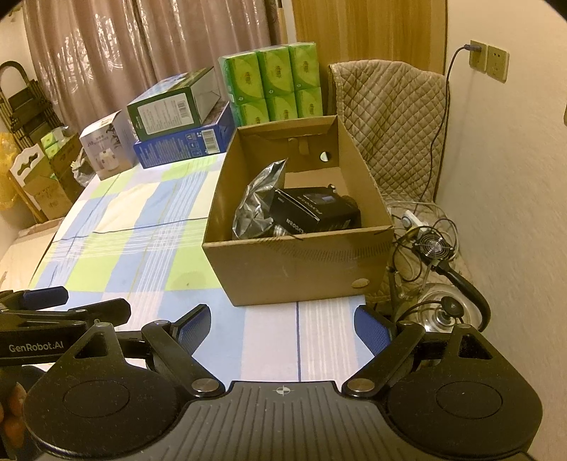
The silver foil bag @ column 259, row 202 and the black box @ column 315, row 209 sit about 88 mm from each other.
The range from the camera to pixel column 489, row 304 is 611 mm.
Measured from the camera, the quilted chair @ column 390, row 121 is 737 mm away.
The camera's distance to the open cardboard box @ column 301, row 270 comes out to 313 mm.
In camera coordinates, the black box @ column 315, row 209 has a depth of 345 mm.
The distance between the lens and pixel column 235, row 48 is 1218 mm.
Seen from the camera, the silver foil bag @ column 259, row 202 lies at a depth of 384 mm.
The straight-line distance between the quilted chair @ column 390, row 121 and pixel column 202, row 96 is 580 mm.
